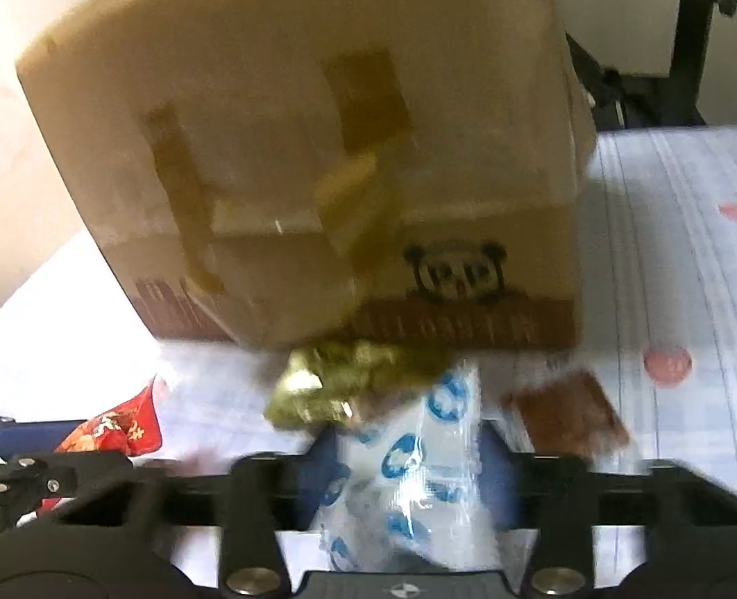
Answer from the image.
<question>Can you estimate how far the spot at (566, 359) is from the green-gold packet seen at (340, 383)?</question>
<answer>0.110 meters</answer>
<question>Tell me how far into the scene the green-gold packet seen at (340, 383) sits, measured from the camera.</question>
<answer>0.255 meters</answer>
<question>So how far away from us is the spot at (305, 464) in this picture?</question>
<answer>0.101 meters</answer>
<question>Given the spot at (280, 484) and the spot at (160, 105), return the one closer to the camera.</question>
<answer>The spot at (280, 484)</answer>
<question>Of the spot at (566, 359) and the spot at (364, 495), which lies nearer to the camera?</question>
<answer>The spot at (364, 495)</answer>
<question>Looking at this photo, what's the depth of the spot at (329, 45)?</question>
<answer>0.175 meters</answer>
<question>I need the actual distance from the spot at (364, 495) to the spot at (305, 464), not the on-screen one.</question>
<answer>0.029 meters</answer>
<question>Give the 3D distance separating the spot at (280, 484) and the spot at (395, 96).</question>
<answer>0.142 meters</answer>
